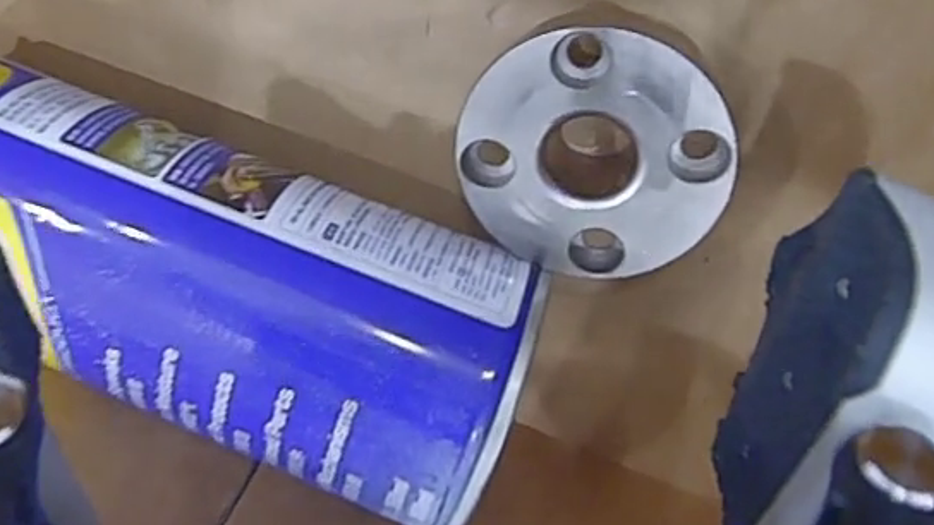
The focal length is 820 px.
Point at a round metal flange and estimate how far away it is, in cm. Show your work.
Location: (593, 151)
Opposite edges: (596, 28), (596, 277)
Size in pixels = 277 - 28 = 249 px
Real size ≈ 5.4 cm
Depth = focal length * real size / size in pixels = 820 * 5.4 / 249 = 17.8 cm
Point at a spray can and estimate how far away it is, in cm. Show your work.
Location: (340, 340)
Opposite edges: (88, 384), (197, 135)
Size in pixels = sqrt((197 - 88)^2 + (384 - 135)^2) = 272 px
Real size ≈ 5.9 cm
Depth = focal length * real size / size in pixels = 820 * 5.9 / 272 = 17.8 cm
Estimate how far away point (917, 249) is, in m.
0.080
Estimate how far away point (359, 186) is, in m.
0.214
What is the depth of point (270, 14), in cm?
20.0
